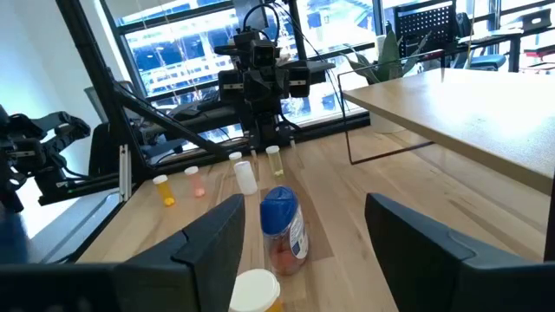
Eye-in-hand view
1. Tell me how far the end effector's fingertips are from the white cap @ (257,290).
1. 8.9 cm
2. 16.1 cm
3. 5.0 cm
2
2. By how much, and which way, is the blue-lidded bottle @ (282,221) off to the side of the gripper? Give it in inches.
left by 0.5 in
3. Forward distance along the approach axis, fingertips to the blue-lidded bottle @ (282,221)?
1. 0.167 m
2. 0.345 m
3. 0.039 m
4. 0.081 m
1
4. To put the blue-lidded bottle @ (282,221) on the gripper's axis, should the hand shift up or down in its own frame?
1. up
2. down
2
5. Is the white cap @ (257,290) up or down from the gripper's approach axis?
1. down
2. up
1
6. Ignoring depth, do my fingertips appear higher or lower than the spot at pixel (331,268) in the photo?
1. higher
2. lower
1
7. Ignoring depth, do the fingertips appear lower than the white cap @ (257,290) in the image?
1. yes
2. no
2
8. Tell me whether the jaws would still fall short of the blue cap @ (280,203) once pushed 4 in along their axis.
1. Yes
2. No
1
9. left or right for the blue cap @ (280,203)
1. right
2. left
2
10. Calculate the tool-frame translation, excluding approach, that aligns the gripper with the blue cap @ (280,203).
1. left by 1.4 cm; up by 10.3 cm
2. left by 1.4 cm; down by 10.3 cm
2
